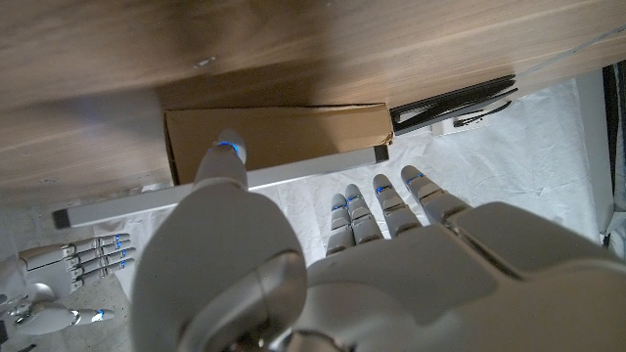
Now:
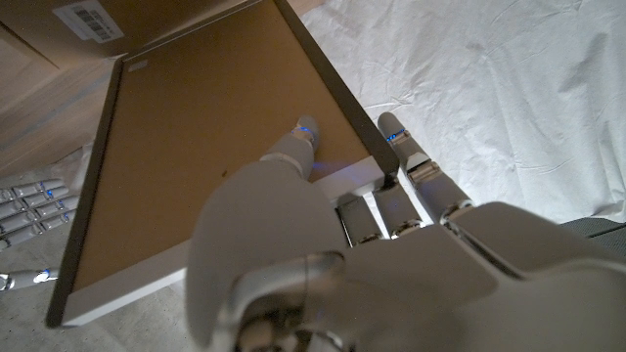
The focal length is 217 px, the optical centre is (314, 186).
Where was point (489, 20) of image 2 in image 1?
[474, 183]
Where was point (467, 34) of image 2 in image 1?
[456, 189]
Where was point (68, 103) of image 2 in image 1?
[152, 175]
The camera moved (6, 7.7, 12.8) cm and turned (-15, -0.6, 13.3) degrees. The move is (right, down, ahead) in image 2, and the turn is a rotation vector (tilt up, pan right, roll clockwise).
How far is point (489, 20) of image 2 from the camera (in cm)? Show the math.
In image 1: (474, 183)
Lens distortion: small, but non-square pixels can throw off triangulation
Depth ~ 57.1 cm
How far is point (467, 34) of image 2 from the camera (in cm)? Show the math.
In image 1: (456, 189)
Lens distortion: small, but non-square pixels can throw off triangulation
Depth ~ 58.1 cm
